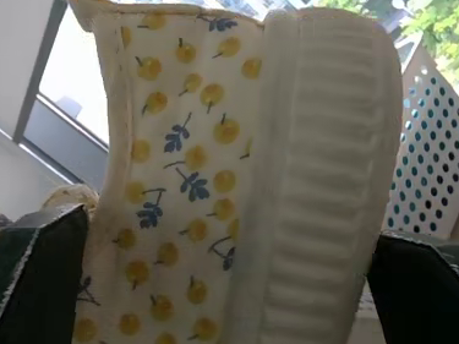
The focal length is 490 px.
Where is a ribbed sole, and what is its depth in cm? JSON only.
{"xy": [327, 141], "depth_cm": 9.1}
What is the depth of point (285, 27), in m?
0.097
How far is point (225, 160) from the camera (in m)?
0.103
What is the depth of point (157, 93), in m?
0.112
